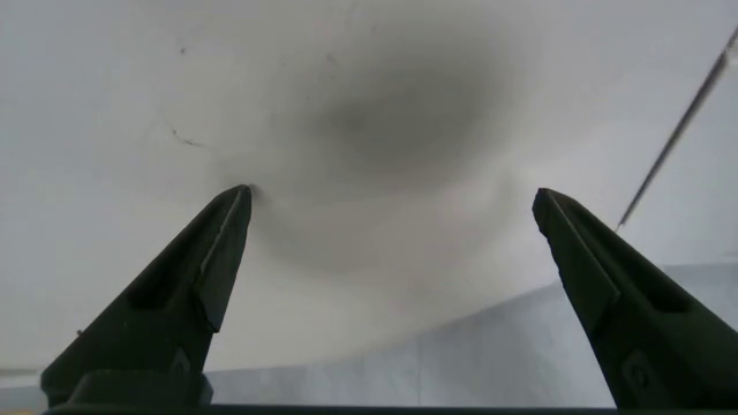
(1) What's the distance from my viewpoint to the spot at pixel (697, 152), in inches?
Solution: The z-distance from the camera to the spot at pixel (697, 152) is 7.0 in.
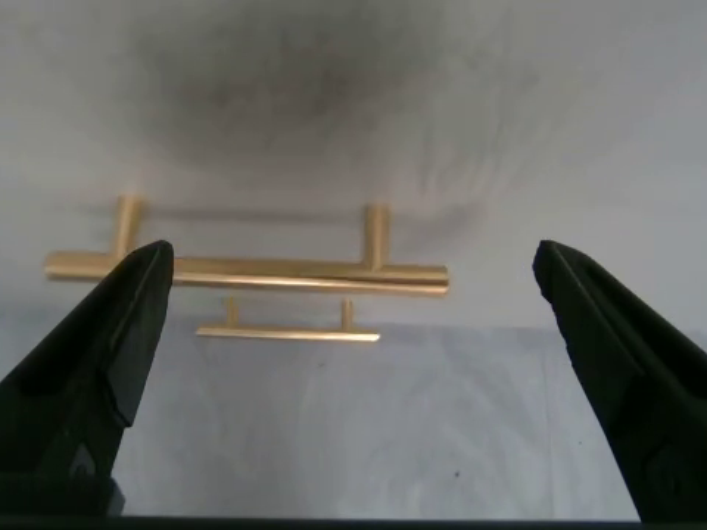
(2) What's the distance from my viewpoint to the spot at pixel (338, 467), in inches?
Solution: The z-distance from the camera to the spot at pixel (338, 467) is 22.5 in.
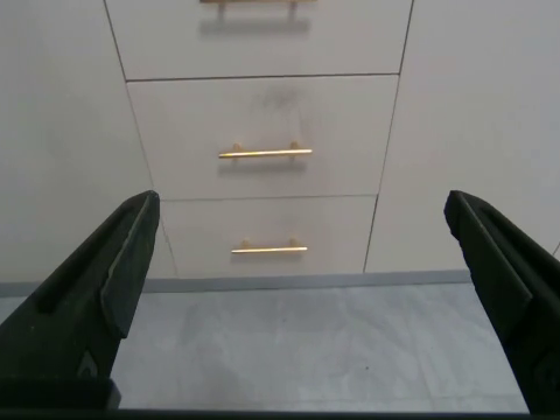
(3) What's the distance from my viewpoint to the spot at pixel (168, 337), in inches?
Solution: The z-distance from the camera to the spot at pixel (168, 337) is 32.8 in.
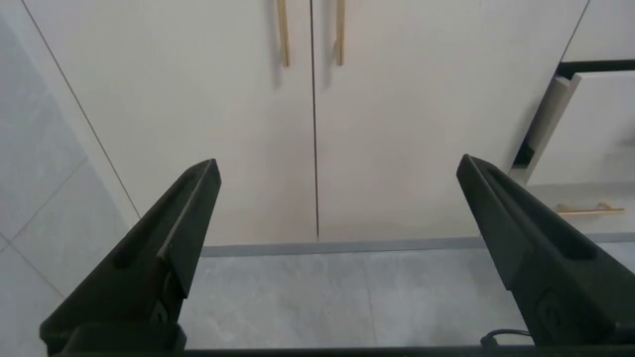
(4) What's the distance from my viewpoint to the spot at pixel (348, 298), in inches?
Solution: The z-distance from the camera to the spot at pixel (348, 298) is 32.0 in.
